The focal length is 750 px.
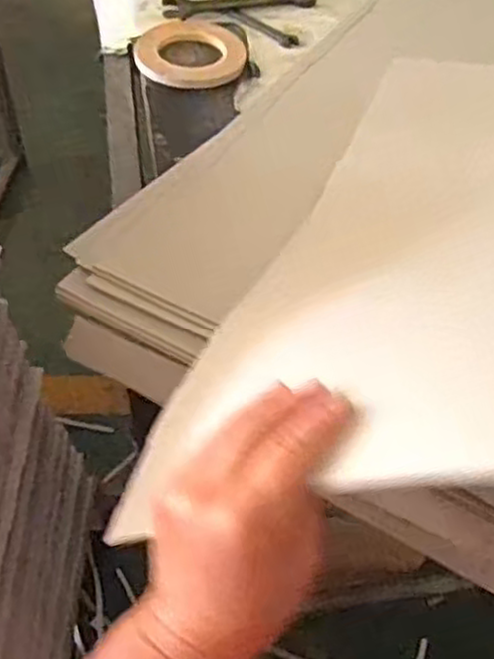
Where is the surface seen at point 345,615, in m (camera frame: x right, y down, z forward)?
(0.188, 0.543, 1.391)

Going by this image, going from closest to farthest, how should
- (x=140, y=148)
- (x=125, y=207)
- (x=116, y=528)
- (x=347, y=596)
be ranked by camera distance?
(x=116, y=528), (x=125, y=207), (x=140, y=148), (x=347, y=596)

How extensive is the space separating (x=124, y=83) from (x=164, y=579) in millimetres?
673

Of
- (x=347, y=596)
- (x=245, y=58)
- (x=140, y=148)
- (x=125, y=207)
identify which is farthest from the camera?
(x=347, y=596)

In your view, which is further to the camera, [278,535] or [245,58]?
[245,58]

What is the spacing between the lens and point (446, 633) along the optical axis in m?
1.379

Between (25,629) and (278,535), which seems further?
(25,629)

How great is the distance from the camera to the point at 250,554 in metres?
0.296

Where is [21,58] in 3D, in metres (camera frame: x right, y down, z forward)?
(-0.625, -0.750, 2.146)

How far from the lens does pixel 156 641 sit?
310 millimetres

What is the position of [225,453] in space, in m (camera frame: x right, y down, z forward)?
(-0.009, 0.052, 0.314)

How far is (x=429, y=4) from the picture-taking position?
3.058 feet

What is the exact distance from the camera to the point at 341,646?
53.72 inches

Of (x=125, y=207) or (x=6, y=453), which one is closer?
(x=125, y=207)

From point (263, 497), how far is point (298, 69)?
2.192 feet

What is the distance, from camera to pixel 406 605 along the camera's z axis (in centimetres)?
139.3

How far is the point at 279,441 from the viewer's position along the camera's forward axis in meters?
0.312

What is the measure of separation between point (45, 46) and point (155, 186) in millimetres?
1667

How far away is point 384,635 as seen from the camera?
1.373 metres

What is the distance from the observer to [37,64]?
2.165 metres

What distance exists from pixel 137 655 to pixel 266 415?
115 mm

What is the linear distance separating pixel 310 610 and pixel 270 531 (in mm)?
1183

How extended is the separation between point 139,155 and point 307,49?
0.834 feet
